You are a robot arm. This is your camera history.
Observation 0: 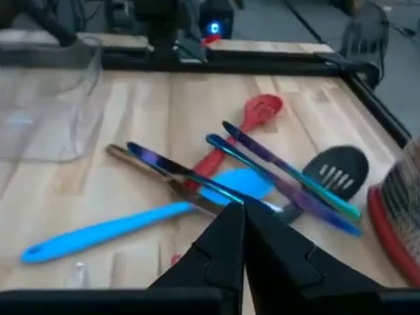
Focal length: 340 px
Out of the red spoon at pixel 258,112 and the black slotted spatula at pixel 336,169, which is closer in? the black slotted spatula
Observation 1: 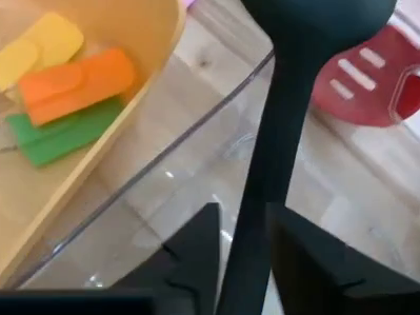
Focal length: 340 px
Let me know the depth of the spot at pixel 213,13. 252 mm
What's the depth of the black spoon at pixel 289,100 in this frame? 129 mm
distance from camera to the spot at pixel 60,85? 189 mm
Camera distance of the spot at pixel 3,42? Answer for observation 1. 205 mm
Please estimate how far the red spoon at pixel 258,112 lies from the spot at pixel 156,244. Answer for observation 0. 284 mm
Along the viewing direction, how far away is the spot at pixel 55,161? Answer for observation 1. 192 mm
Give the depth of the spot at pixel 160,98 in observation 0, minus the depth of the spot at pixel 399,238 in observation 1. 345 mm
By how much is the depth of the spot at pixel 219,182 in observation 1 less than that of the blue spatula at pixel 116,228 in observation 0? 133 mm
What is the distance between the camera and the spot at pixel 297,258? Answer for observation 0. 68 mm
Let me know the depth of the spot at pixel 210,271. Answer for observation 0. 64 mm
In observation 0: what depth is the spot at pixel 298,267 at 65 mm
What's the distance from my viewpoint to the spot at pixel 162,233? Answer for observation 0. 362 mm
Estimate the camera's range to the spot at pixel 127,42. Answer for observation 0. 714 mm
